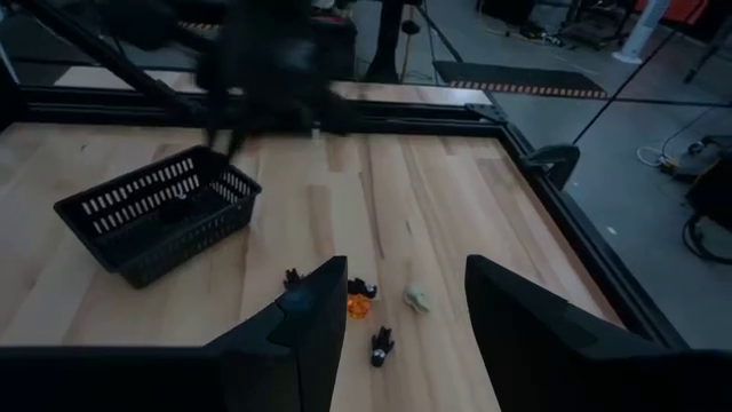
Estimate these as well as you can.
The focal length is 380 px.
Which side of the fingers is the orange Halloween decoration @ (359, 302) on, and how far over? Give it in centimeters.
2.1 cm left
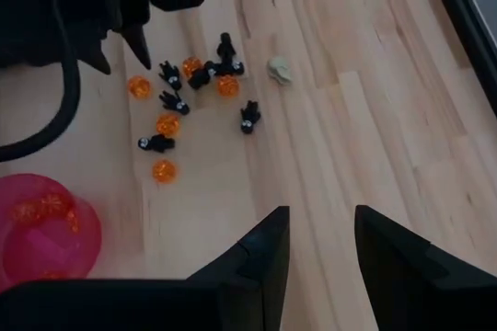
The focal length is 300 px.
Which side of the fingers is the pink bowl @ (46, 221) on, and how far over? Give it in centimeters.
24.8 cm left
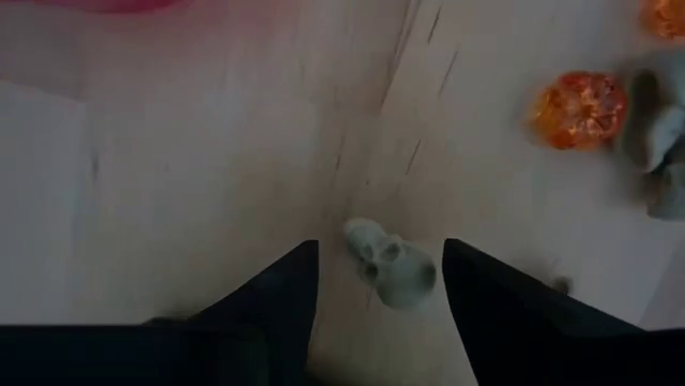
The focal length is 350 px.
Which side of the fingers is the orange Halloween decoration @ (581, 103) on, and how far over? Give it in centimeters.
5.8 cm right
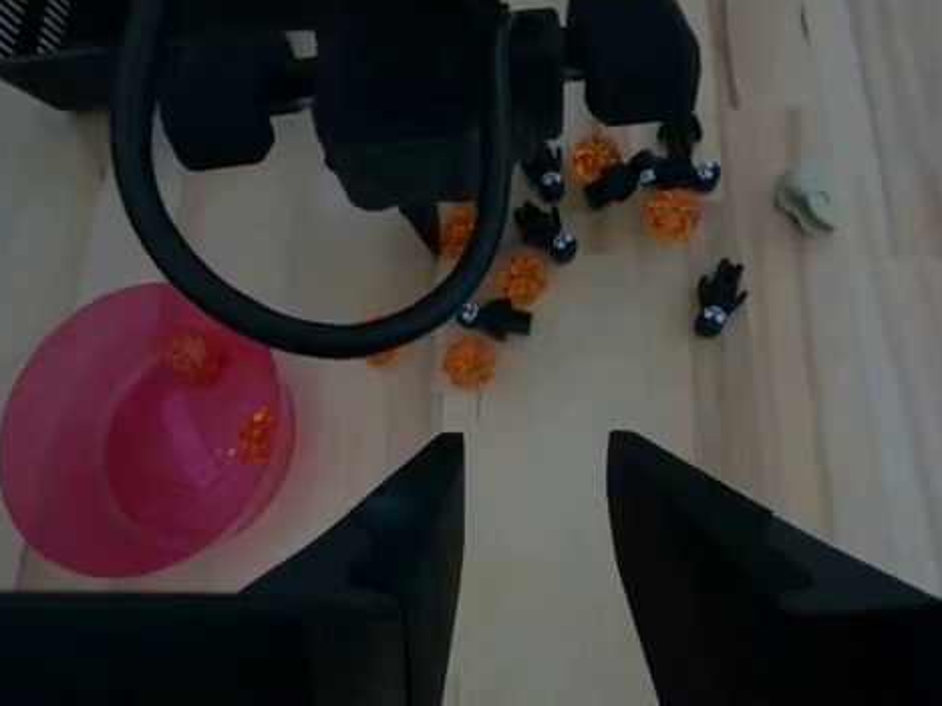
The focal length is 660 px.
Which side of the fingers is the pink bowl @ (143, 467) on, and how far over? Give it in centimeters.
15.8 cm left
